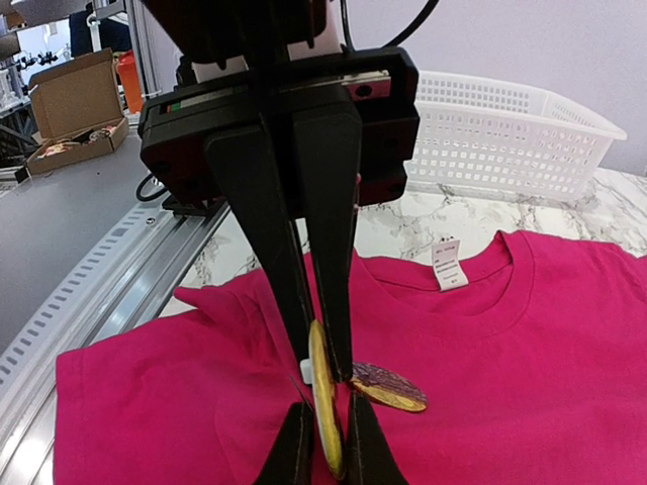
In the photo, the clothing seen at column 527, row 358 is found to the right of the gripper.
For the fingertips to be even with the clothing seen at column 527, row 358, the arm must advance 0.078 m.
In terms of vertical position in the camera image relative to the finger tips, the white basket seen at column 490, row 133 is further up.
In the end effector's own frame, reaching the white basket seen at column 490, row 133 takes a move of 0.175 m to the right, 0.049 m up and 0.260 m forward.
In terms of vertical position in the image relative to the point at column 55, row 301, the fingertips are further down.
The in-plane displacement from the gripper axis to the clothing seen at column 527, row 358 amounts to 0.140 m to the right and 0.068 m down.
